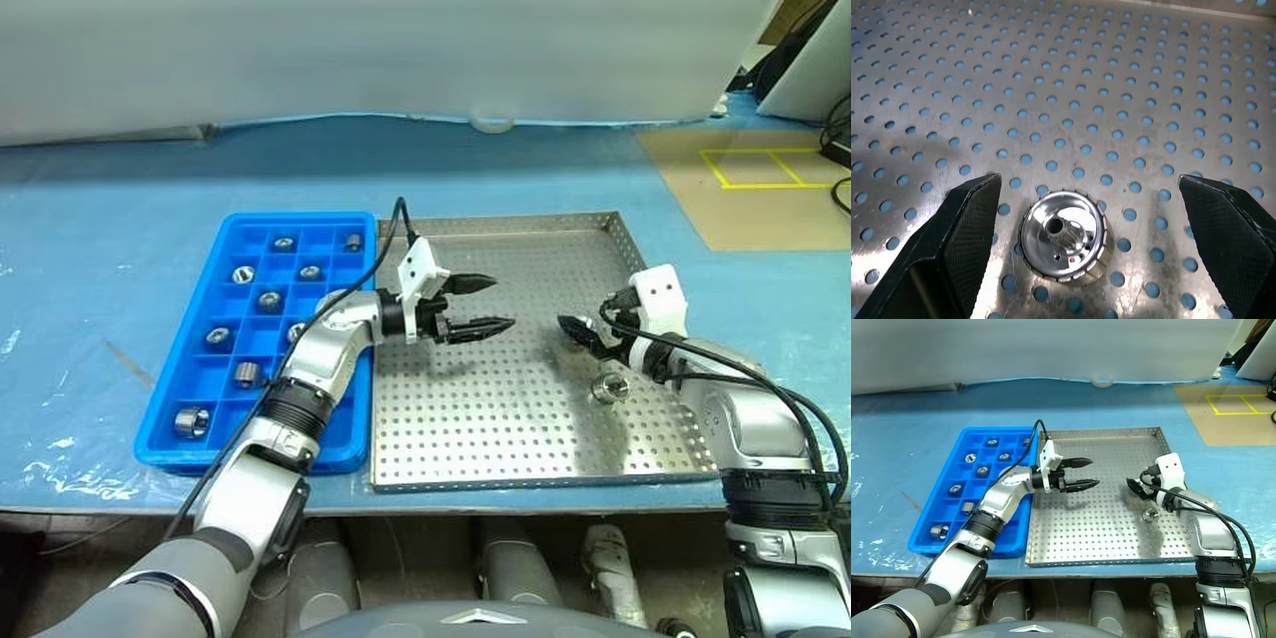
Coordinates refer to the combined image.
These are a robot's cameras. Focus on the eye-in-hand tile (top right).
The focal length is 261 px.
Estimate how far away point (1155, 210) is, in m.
0.13
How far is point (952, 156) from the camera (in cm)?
15.2
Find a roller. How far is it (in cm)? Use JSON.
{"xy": [1063, 235], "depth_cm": 9.7}
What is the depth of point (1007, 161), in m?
0.15
